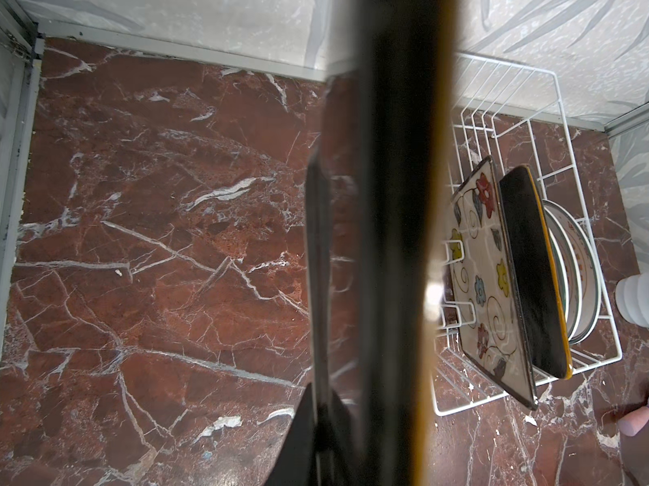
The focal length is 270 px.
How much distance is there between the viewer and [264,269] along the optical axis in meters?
0.386

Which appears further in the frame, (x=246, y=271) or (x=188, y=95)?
(x=188, y=95)

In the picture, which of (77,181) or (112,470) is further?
(77,181)

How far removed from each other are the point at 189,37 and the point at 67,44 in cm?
14.8

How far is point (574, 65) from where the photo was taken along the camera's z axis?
495 mm

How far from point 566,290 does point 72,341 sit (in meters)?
0.552

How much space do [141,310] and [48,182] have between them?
18.0 centimetres

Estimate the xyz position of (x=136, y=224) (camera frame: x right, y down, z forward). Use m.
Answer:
(-0.235, -0.021, 0.364)

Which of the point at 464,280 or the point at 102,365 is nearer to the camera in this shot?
the point at 102,365

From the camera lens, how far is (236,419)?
1.147ft

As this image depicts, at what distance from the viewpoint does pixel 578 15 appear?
0.403 m

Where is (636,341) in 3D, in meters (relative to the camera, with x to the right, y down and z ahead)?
(0.670, 0.197, 0.535)

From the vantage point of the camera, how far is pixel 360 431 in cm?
7.1

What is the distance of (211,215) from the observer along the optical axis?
38.5cm

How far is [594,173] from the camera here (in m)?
0.598

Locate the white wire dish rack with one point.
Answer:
[563,126]

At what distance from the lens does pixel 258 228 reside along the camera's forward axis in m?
0.395

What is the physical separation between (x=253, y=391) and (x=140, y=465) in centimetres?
13.2
